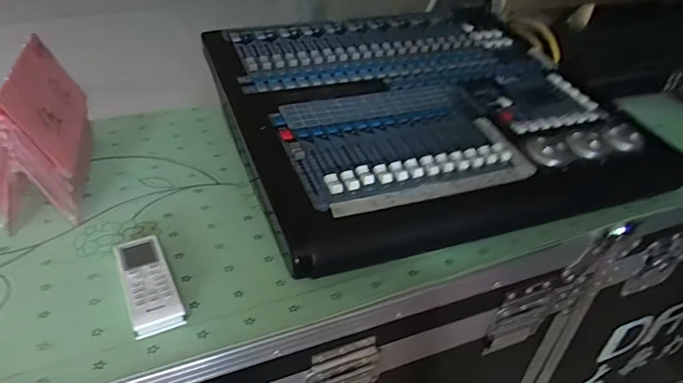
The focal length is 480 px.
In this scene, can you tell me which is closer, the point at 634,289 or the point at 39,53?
the point at 39,53

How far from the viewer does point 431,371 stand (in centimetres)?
130.6

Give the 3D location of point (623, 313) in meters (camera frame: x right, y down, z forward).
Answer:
(0.625, 0.273, 1.107)

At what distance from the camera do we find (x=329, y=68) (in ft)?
2.230

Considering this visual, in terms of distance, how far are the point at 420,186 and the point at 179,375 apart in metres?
0.303

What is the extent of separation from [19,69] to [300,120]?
0.315 meters

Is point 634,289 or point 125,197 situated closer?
point 125,197

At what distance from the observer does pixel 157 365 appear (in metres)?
0.390

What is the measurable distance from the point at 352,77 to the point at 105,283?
41.5cm

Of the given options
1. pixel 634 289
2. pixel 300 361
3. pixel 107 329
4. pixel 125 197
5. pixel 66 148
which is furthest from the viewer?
pixel 634 289

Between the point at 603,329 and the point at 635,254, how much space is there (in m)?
0.595

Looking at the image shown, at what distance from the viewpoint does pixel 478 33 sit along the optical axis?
0.836 m

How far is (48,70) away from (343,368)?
19.48 inches

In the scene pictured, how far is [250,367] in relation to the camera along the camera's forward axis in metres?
0.427

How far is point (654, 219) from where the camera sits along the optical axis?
0.668m

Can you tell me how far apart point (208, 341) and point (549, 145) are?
0.456m

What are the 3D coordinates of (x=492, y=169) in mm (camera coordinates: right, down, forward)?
(171, -25, 561)

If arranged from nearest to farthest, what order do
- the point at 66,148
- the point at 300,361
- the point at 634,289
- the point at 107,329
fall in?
the point at 107,329 → the point at 300,361 → the point at 66,148 → the point at 634,289

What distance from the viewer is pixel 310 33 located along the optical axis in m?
0.759

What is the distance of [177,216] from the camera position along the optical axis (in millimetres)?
548

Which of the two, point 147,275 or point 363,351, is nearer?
point 147,275

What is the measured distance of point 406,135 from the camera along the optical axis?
1.912 ft

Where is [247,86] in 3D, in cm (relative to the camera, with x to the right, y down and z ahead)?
(-12.4, -13.7, 62.1)
